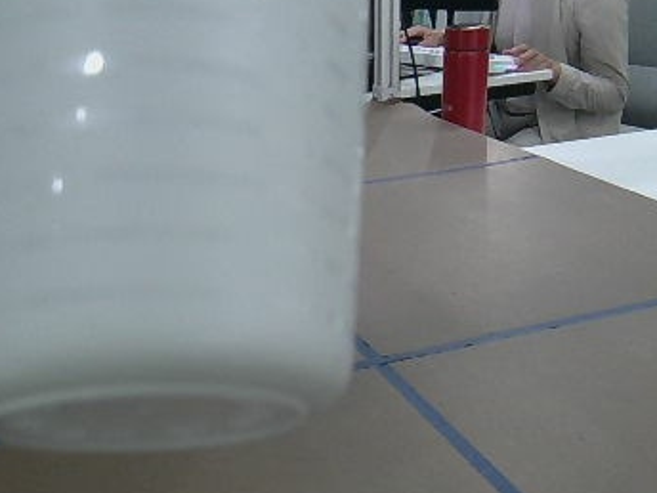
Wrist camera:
which nearer the spot at pixel x=447, y=398 vs the spot at pixel x=132, y=427:
The spot at pixel x=132, y=427
nearest to cam (the spot at pixel x=564, y=209|the spot at pixel x=514, y=350):
The spot at pixel x=514, y=350
the spot at pixel x=327, y=293 distance from viewpoint:
177 mm
the spot at pixel x=209, y=417 distance from lens:
190 mm
the spot at pixel x=16, y=237 observed depth:
157 mm
